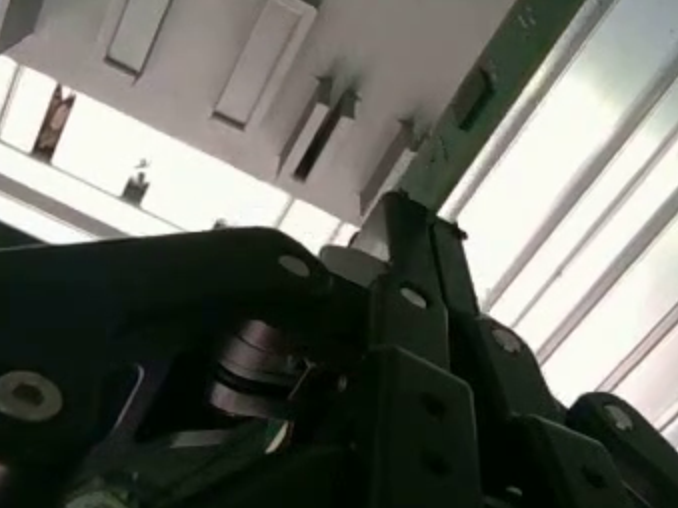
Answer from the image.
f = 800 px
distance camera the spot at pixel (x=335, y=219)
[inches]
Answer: 13.5 in
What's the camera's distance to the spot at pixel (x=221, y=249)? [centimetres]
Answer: 11.2 cm
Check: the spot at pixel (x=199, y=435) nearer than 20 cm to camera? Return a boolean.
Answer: true
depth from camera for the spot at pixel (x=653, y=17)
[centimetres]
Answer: 29.5 cm
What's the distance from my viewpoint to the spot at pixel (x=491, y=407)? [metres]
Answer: 0.113 m
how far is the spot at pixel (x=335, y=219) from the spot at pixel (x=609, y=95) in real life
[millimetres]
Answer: 122 mm
